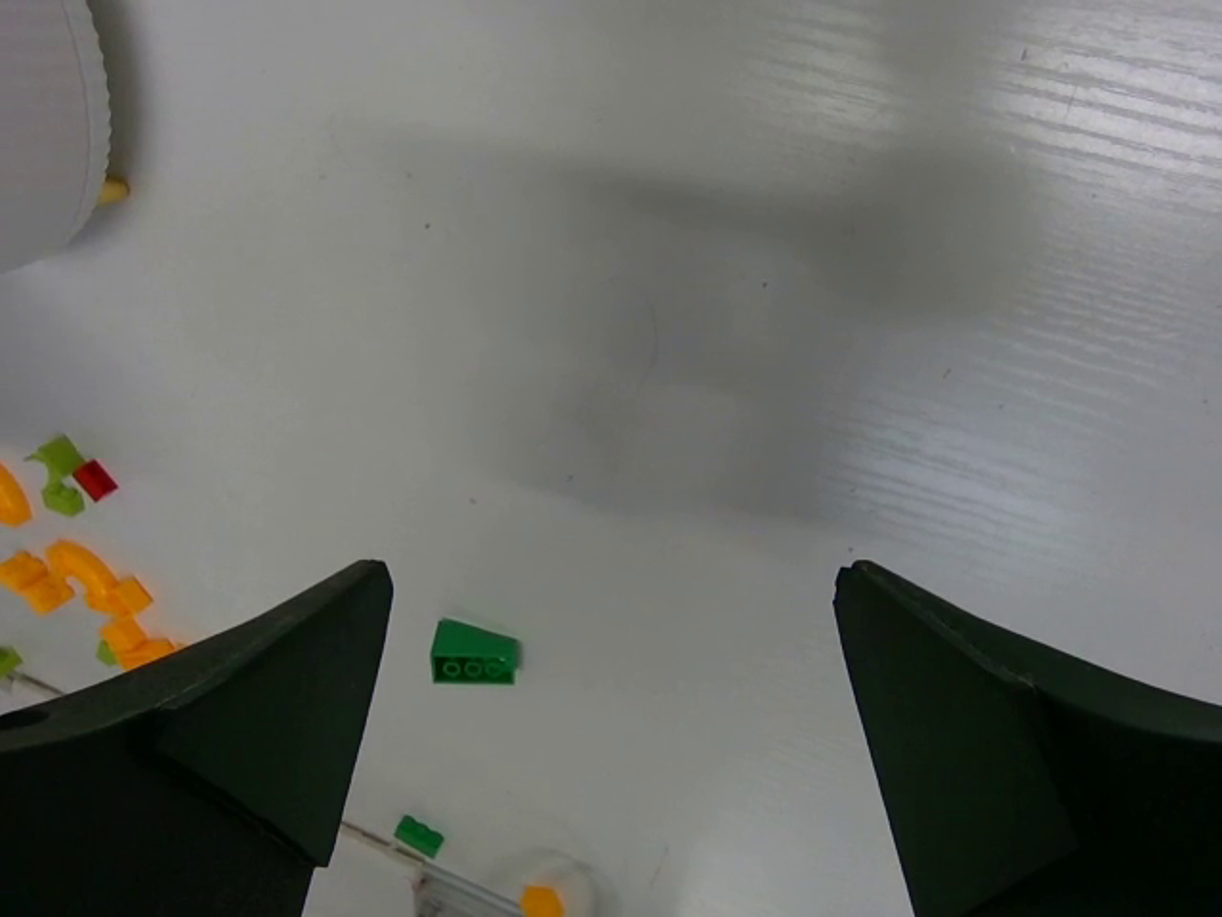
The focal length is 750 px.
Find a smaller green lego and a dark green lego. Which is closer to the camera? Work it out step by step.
Smaller green lego: at (419, 837), depth ~ 37.5 cm
Dark green lego: at (472, 652), depth ~ 28.7 cm
Comparison: 28.7 < 37.5
Closer to the camera: dark green lego
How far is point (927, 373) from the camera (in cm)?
19.5
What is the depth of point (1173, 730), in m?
0.07
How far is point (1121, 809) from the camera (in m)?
0.07
